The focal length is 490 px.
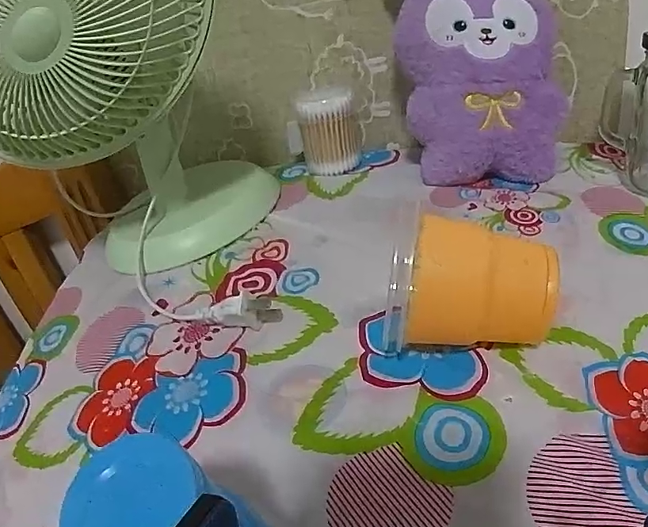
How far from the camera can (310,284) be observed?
32.6 centimetres

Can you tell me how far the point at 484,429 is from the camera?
203 mm

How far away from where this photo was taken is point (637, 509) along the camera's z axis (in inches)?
5.90

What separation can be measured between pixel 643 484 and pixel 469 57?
0.326 meters

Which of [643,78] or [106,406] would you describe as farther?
[643,78]

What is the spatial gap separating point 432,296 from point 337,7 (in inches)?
13.42

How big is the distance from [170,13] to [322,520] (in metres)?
0.295

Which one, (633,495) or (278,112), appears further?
(278,112)

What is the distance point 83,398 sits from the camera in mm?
285

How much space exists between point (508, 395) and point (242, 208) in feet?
0.907

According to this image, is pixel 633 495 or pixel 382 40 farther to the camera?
pixel 382 40

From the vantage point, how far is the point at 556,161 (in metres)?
0.391

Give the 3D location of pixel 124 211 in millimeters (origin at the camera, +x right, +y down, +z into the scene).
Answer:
(-198, -57, 455)

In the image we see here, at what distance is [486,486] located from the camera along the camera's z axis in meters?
0.180

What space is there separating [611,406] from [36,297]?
681 millimetres

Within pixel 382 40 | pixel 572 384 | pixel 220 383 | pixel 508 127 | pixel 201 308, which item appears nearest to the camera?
pixel 572 384

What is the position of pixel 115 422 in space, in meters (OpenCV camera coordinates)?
(-0.128, 0.086, 0.260)

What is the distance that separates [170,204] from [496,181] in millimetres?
284

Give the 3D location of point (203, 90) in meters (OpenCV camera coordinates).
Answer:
(-0.132, -0.183, 0.482)

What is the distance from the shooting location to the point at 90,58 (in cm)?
26.3

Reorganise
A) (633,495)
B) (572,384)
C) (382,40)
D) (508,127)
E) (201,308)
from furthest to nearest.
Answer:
(382,40) → (508,127) → (201,308) → (572,384) → (633,495)

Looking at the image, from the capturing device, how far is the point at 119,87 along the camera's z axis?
28.6 cm

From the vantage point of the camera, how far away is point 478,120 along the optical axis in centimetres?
36.5
